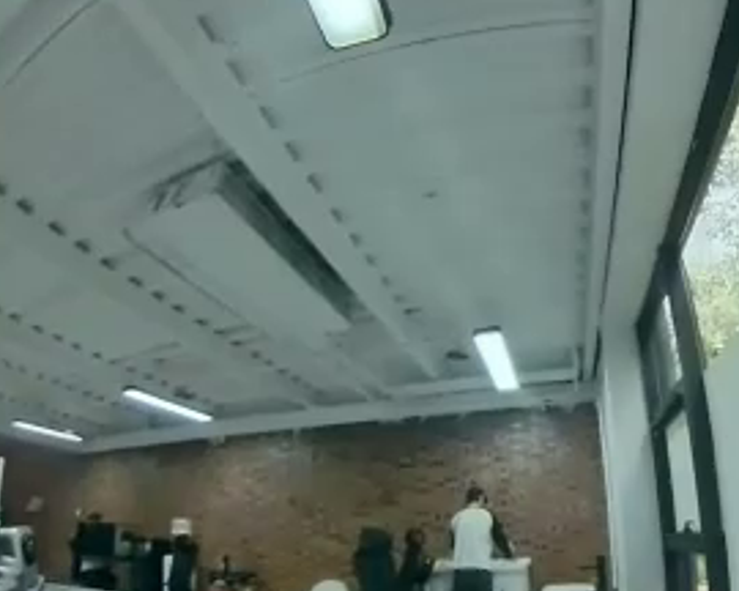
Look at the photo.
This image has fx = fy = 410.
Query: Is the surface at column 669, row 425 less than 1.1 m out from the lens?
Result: no
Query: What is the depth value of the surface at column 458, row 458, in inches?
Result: About 211 in from the camera.
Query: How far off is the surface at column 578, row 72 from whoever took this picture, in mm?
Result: 2060 mm.
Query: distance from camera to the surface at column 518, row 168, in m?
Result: About 2.72 m.
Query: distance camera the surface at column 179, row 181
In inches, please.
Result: Maybe 124 in.
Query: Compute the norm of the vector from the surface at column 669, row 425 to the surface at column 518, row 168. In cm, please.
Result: That's roughly 238 cm.
